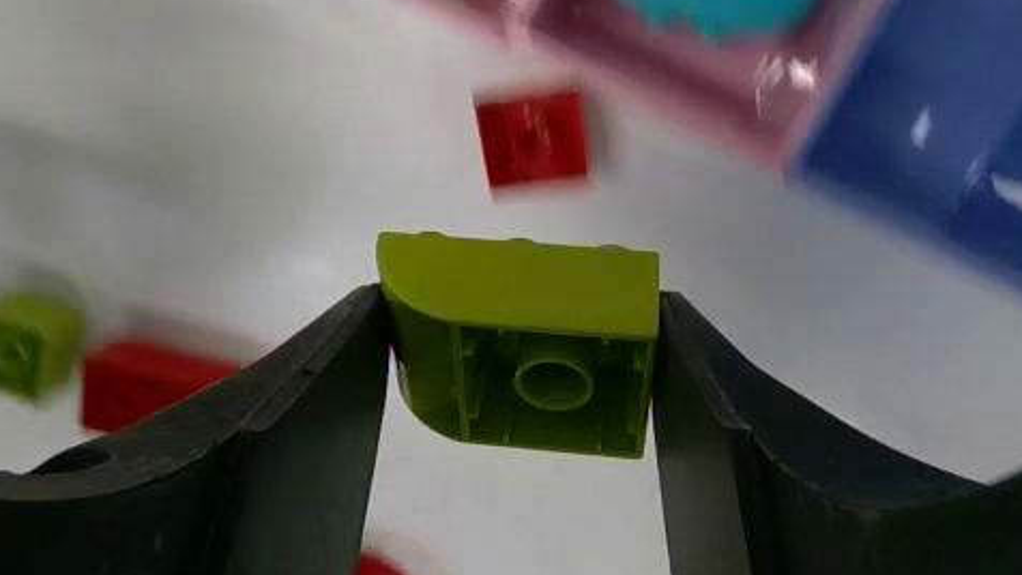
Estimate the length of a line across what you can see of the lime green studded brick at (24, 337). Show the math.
Actual size ~ 3.6 cm
Endpoints: (6, 391), (38, 297)
Size in pixels = sqrt((38 - 6)**2 + (391 - 297)**2) = 99 px
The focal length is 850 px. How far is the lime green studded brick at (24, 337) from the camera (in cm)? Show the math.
Distance = focal length * actual size / size in pixels = 850 * 3.6 / 99 = 30.9 cm
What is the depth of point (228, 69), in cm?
28.8
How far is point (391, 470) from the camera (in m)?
0.321
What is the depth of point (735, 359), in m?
0.108
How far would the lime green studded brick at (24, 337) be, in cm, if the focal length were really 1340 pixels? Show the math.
Distance = focal length * actual size / size in pixels = 1340 * 3.6 / 99 = 48.7 cm
